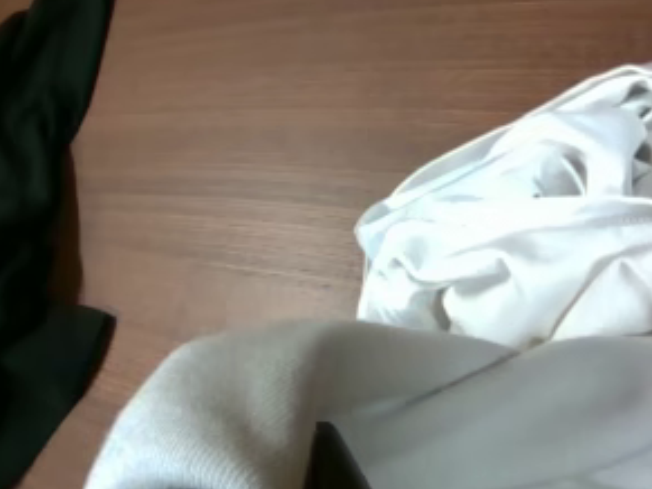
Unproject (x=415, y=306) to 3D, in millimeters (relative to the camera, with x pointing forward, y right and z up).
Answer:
(337, 40, -27)

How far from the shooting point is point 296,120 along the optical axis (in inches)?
18.54

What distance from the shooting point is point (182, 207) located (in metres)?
0.500

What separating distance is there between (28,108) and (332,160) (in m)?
0.317

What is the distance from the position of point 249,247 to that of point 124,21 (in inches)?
10.96

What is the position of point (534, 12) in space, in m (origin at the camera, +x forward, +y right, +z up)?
(0.404, 0.117, 0.130)

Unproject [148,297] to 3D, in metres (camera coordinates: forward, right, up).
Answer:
(0.489, -0.120, -0.035)

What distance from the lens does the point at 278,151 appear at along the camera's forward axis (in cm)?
47.0

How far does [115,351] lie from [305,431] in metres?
0.428

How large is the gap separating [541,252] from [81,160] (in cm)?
40.3

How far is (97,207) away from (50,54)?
179 mm

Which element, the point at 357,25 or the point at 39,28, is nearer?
the point at 357,25

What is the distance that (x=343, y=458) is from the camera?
0.081 meters

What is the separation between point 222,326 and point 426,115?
0.176m

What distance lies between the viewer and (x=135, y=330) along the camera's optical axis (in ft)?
1.592

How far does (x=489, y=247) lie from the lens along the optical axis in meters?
0.316

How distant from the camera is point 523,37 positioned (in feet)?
1.322

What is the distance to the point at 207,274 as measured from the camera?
0.468 meters

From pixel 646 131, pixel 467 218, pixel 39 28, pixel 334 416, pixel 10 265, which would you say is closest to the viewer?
pixel 334 416

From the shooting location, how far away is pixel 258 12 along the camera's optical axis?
52.5cm

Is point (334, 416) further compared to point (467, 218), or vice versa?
point (467, 218)

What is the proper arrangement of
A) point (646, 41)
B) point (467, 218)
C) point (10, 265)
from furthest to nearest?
point (10, 265) > point (646, 41) > point (467, 218)

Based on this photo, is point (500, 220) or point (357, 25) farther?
point (357, 25)
